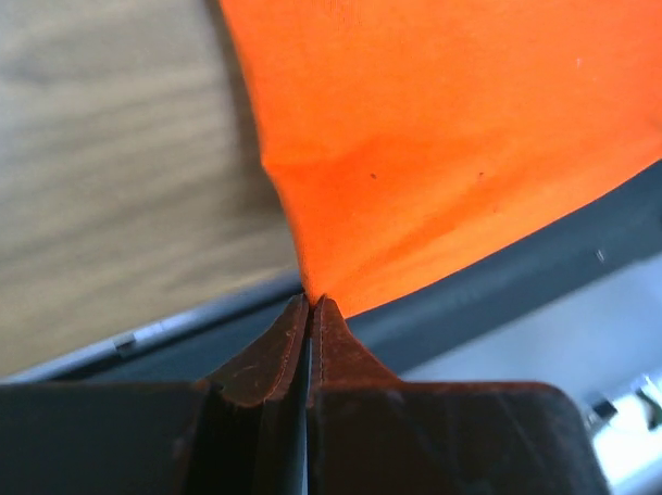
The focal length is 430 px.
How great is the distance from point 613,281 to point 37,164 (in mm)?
403

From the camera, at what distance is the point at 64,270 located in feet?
0.508

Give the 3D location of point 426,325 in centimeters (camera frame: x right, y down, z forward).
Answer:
(6.2, 5.0, 27.5)

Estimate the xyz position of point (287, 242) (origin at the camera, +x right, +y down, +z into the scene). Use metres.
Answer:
(-0.020, -0.002, 0.192)

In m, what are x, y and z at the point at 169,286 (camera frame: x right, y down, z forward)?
(-0.069, 0.016, 0.180)

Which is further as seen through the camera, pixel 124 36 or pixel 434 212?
pixel 434 212

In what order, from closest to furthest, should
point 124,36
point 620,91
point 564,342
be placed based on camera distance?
point 124,36 → point 620,91 → point 564,342

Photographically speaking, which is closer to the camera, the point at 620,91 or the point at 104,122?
the point at 104,122

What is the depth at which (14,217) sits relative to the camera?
0.136m

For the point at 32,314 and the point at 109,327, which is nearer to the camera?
the point at 32,314

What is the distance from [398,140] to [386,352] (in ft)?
0.496

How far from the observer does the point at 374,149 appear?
0.550ft

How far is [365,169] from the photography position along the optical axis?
170 mm

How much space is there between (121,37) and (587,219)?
11.06 inches

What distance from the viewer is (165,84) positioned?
5.11 inches

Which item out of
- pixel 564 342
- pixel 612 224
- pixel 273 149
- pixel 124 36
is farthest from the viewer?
pixel 564 342

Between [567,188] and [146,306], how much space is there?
21.6 cm

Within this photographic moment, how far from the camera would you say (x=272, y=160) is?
154mm

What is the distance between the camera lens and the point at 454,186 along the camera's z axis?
0.627 ft

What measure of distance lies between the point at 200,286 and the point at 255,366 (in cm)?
11.1

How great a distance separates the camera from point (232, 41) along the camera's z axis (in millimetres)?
130

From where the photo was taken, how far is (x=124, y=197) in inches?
5.78

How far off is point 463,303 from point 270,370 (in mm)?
219
